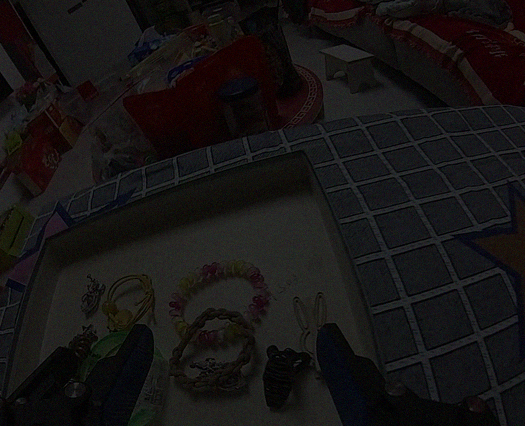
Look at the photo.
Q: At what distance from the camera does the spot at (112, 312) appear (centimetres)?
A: About 21.2 cm.
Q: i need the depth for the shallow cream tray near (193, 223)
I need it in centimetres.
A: About 26.8 cm.
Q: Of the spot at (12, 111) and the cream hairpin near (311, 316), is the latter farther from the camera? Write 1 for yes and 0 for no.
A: 0
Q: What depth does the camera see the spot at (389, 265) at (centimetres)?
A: About 19.8 cm.
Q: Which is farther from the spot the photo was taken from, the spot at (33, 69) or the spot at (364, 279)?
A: The spot at (33, 69).
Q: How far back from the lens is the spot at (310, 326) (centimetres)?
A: About 17.9 cm.
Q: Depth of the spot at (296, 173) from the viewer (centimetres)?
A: About 25.5 cm.
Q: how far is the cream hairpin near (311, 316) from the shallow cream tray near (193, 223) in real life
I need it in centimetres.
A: About 13.8 cm.
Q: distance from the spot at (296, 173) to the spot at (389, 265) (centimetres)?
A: About 10.8 cm.
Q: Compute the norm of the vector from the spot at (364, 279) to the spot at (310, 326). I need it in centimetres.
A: About 5.0 cm.
